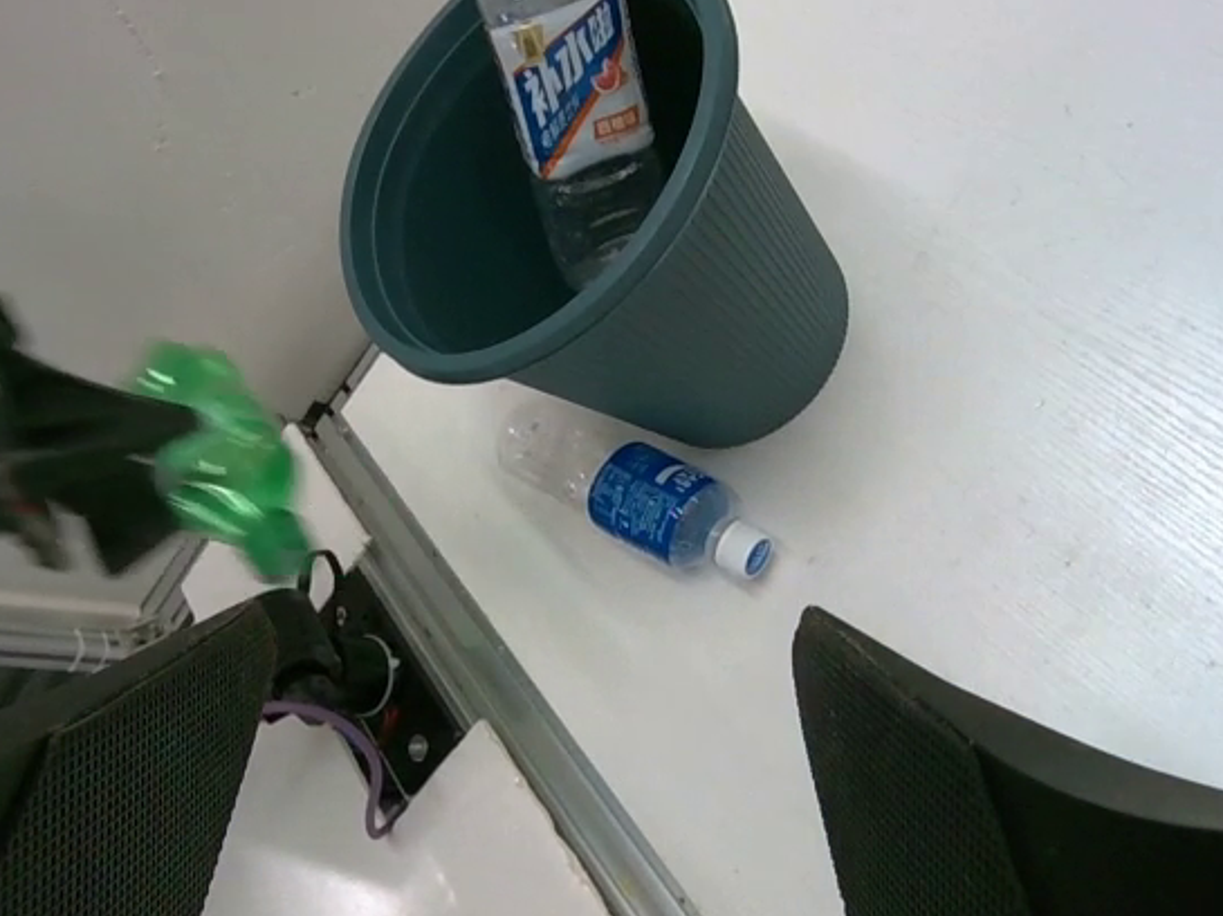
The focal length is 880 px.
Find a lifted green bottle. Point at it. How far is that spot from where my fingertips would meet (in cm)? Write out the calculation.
Where the fingertips would meet: at (531, 614), depth ~ 14.9 cm
Lifted green bottle: at (209, 470), depth ~ 41.1 cm
Ahead = object depth - fingertip depth = 41.1 - 14.9 = 26.2 cm
Right of the fingertips ~ -16.2 cm
Down from the fingertips ~ -3.8 cm
Straight-line distance = sqrt(ahead**2 + right**2 + down**2) = sqrt(26.2**2 + (-16.2)**2 + (-3.8)**2) = 31.0 cm
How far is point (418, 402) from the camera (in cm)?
78.1
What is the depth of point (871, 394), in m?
0.54
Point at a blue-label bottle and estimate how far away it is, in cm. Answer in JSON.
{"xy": [647, 504], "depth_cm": 54.5}
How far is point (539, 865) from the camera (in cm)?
60.0
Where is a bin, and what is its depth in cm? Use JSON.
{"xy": [748, 301], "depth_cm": 43.6}
